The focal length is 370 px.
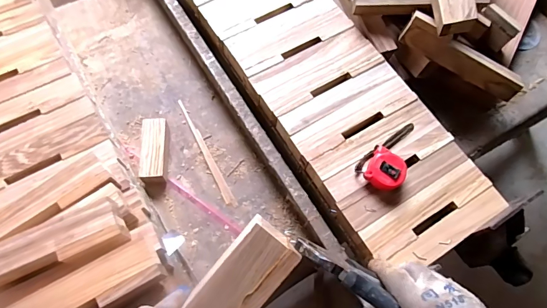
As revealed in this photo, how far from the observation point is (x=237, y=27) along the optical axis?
72.9cm

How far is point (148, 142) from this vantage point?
2.267 feet

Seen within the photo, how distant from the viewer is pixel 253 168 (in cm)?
72.3

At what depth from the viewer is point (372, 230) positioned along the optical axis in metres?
0.596

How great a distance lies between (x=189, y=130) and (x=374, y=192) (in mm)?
377

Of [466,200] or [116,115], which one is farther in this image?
[116,115]

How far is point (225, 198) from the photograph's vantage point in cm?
69.6

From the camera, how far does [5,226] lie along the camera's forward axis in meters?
0.527

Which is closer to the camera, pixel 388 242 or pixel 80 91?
pixel 388 242

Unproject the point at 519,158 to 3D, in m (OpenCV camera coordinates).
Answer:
(1.106, 0.021, 1.657)

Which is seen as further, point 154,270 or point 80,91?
point 80,91

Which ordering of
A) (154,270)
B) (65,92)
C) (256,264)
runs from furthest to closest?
(65,92) → (154,270) → (256,264)

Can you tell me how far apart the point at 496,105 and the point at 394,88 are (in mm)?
275

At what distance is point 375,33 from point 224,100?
1.093 feet

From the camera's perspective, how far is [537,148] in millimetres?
1576

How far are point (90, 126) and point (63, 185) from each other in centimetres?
12.4

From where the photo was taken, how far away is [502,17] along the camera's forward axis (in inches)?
29.61

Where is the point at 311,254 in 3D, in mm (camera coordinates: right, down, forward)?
(38, 101, 371)

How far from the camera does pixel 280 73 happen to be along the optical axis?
2.292ft

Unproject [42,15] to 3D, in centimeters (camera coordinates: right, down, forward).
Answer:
(-46.1, -27.5, 73.7)

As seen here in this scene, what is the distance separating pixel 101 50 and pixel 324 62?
0.485 meters

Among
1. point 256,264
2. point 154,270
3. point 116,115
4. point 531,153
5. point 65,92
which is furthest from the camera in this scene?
point 531,153

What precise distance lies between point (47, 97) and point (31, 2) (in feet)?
0.811
